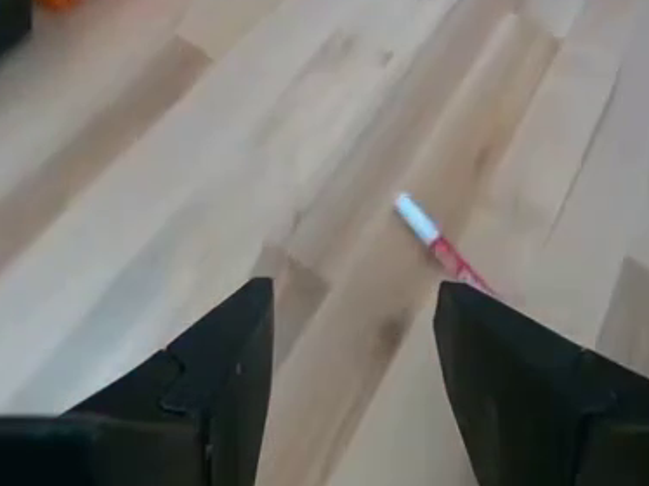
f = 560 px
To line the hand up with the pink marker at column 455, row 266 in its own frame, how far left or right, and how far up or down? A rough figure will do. right 7 centimeters; down 8 centimeters
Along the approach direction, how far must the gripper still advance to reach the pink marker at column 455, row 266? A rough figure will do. 18 centimeters
